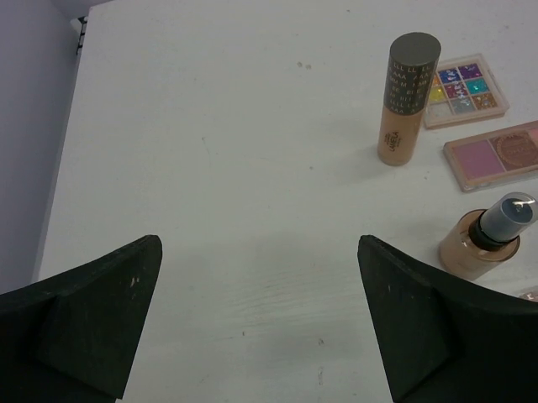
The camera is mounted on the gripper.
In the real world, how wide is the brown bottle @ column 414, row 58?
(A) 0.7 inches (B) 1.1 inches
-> (B) 1.1 inches
